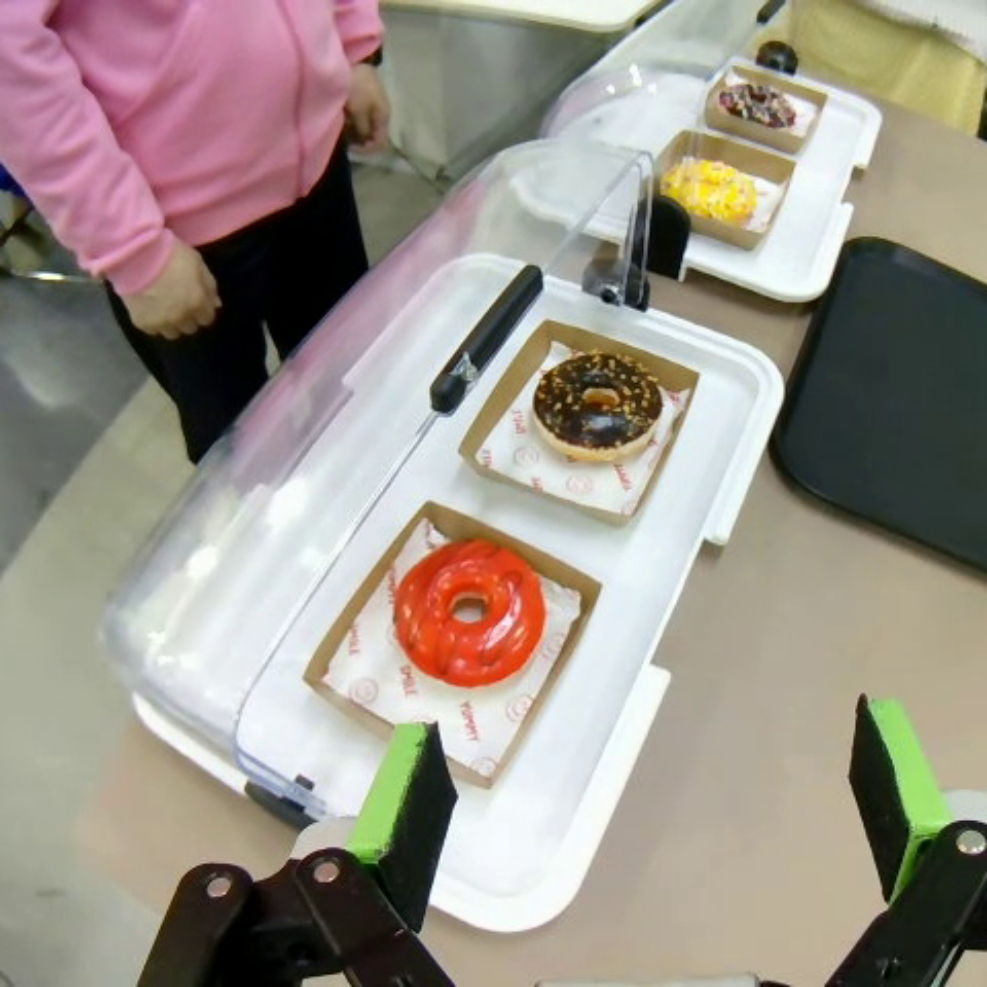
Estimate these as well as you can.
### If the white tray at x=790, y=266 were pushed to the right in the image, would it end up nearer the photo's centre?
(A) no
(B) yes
(A)

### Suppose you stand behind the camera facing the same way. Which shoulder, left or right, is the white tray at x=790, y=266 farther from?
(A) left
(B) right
(A)

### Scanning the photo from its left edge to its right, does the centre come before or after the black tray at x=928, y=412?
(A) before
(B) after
(A)

